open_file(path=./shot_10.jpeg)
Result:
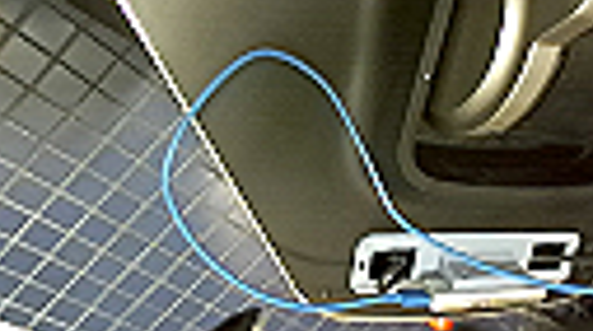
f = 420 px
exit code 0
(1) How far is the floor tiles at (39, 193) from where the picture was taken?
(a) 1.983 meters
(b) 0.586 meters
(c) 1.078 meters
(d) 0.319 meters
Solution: b
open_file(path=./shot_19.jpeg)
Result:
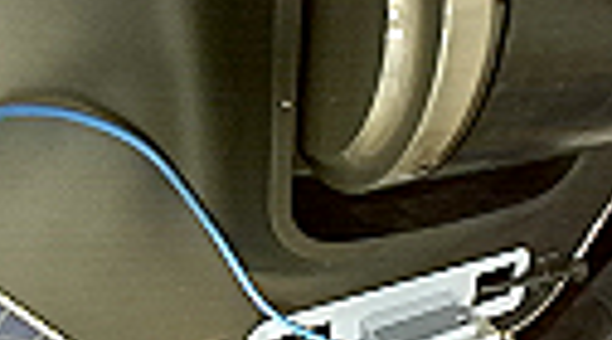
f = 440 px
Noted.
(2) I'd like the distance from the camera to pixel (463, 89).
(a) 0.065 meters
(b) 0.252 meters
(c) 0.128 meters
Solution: c
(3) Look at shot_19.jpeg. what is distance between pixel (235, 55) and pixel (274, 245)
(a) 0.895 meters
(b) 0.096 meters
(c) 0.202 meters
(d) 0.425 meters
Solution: b
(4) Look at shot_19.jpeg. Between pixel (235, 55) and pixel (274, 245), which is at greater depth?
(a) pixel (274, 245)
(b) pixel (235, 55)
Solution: a
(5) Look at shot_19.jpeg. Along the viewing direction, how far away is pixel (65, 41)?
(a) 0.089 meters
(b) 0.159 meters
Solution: b
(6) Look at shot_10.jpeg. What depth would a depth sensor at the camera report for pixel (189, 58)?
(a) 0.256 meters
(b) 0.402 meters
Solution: a
